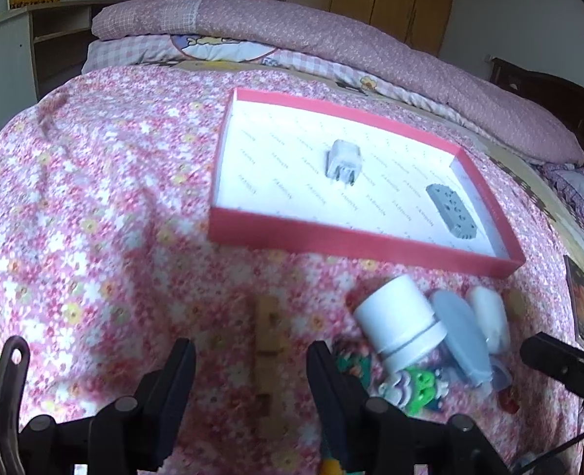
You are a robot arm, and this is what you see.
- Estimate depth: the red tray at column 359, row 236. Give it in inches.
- 7.1 in
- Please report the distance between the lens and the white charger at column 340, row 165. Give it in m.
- 0.237 m
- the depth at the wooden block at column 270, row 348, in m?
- 0.150 m
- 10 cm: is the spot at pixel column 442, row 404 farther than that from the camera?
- Yes
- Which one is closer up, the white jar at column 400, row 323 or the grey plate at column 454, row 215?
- The white jar
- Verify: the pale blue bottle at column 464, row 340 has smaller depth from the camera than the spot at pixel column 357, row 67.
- Yes
